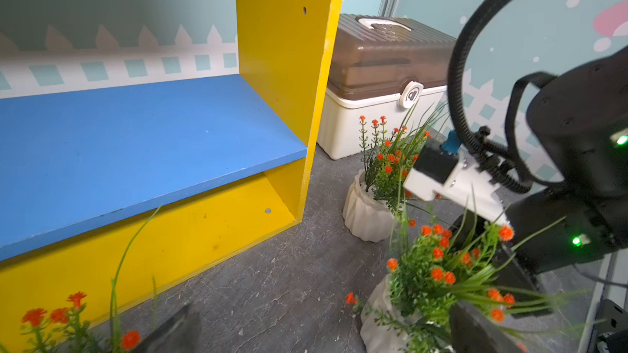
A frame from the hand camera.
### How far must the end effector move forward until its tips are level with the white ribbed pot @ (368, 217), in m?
approximately 0.244 m

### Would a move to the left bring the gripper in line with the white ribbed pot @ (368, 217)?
no

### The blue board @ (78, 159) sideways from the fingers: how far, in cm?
22.2 cm left

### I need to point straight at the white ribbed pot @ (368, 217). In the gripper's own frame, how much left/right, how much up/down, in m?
0.067 m right, 0.127 m down

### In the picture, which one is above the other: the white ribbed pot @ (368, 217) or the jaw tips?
the white ribbed pot @ (368, 217)

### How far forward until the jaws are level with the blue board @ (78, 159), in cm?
approximately 14.4 cm

